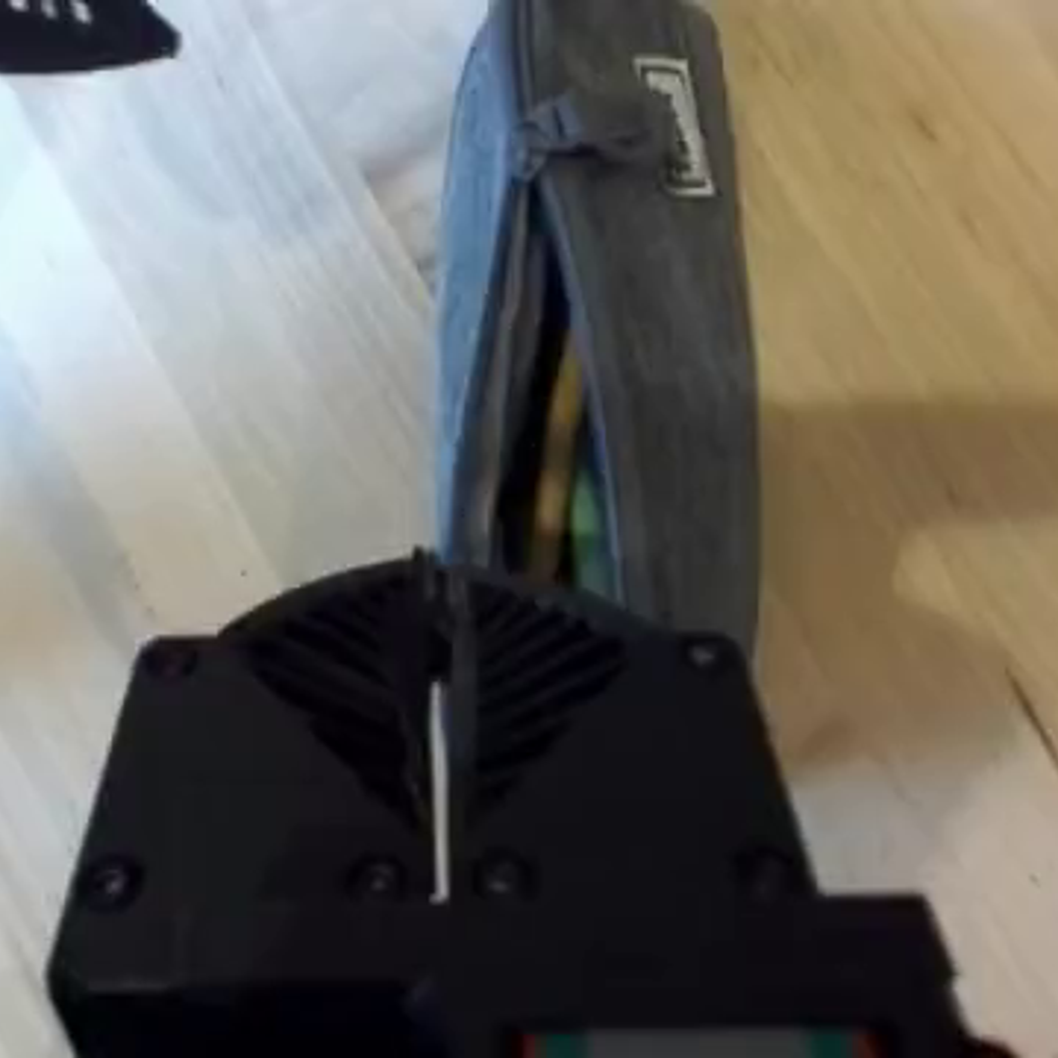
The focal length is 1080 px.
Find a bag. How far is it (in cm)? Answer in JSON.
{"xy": [656, 324], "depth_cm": 25.1}
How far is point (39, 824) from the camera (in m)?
0.38
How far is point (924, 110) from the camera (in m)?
0.31
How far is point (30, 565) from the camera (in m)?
0.38
